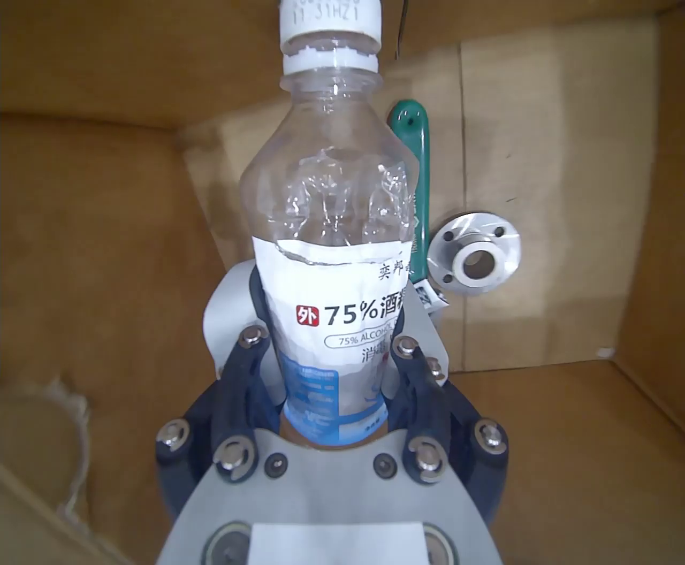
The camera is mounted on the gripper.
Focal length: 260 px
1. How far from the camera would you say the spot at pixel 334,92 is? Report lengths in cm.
7.3 cm
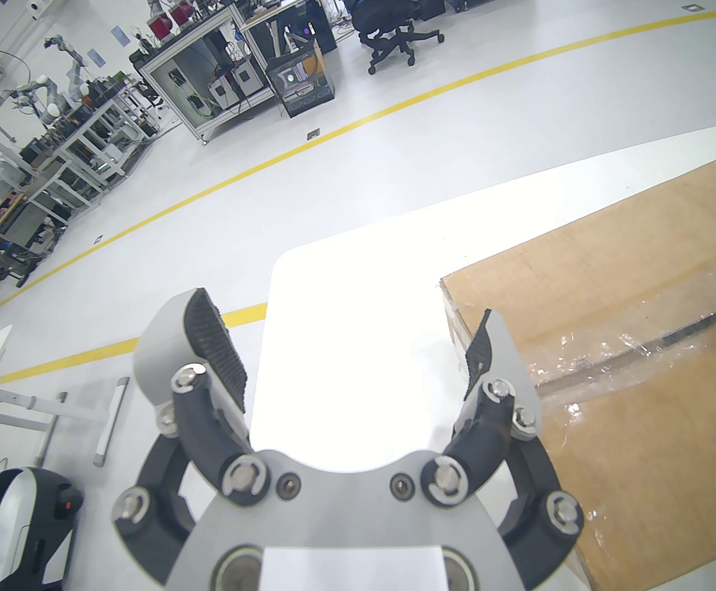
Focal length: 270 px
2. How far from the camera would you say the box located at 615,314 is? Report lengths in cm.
18.8 cm
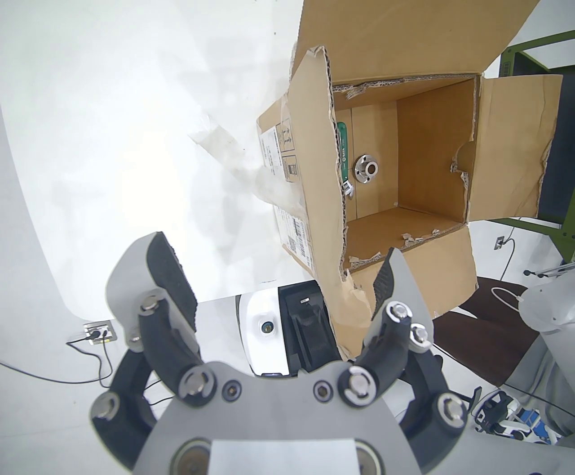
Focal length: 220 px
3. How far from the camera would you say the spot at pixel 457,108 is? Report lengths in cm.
32.5 cm
